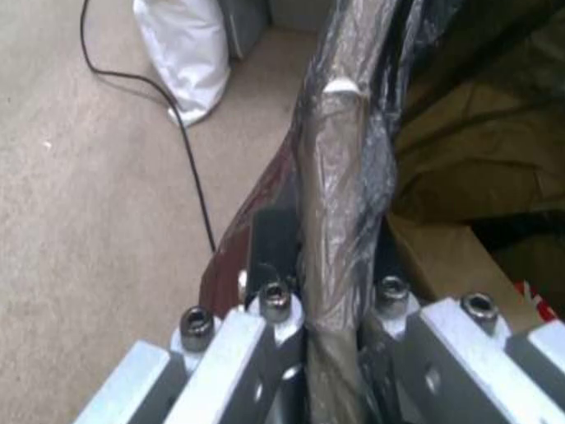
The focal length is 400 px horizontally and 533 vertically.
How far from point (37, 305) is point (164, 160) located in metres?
0.26

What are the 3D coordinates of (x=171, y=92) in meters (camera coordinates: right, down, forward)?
(-0.203, -0.163, 0.721)

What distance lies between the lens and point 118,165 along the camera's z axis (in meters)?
0.72

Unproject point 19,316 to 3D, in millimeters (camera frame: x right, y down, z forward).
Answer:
(-399, 119, 603)

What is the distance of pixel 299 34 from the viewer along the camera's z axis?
2.680ft

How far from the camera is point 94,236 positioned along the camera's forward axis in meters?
0.65

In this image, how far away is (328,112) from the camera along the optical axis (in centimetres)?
11.2

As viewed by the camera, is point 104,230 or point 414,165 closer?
point 414,165

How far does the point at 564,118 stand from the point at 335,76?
0.553ft

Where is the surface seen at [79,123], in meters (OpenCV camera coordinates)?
(-0.401, -0.132, 0.776)

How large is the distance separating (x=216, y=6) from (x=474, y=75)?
0.56 metres

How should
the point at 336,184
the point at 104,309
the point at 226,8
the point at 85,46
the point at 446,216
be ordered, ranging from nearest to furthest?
1. the point at 336,184
2. the point at 446,216
3. the point at 104,309
4. the point at 226,8
5. the point at 85,46

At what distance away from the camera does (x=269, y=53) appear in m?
0.80

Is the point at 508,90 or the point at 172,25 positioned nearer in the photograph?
the point at 508,90

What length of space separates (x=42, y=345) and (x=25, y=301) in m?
0.07

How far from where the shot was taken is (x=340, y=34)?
0.12 m

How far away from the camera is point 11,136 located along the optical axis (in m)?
0.78

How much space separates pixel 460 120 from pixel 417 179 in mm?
51

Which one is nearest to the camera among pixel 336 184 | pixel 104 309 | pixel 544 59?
pixel 336 184

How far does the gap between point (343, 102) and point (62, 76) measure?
0.91m

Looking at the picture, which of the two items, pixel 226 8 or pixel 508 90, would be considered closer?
pixel 508 90

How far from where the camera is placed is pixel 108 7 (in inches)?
37.20

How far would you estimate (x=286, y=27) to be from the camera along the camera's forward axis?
82.9cm
